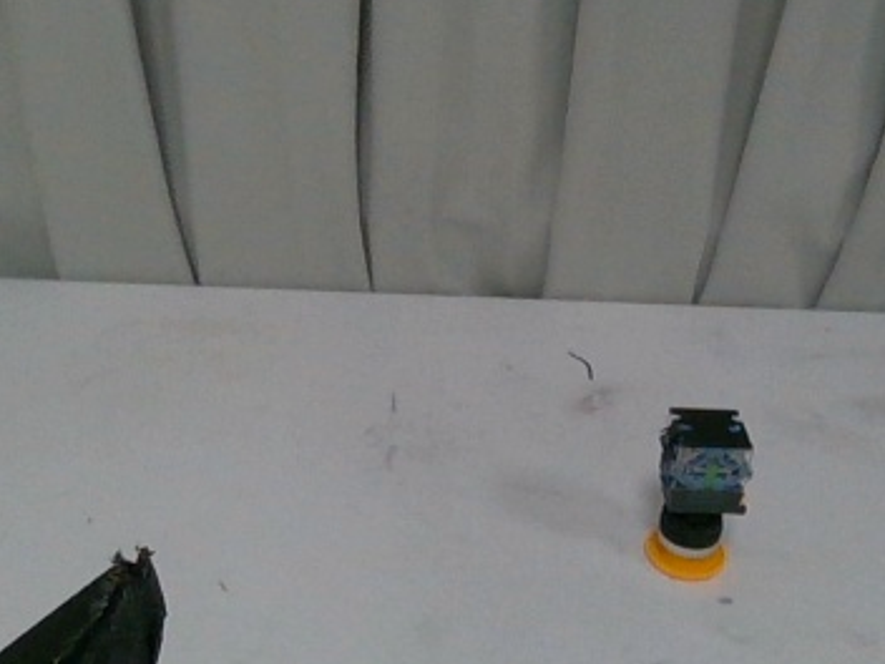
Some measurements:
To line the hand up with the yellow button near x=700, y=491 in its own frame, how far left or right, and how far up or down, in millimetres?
Right 97 millimetres / down 205 millimetres.
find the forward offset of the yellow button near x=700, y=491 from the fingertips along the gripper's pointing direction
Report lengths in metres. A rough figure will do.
0.28 metres.
